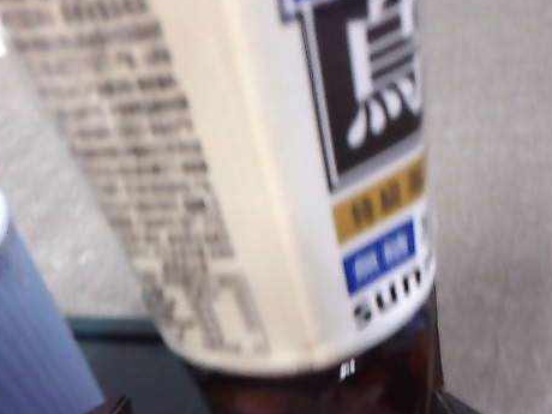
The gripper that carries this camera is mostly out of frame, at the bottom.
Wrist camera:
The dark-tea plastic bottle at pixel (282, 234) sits 2.1 inches from the gripper's fingertips.
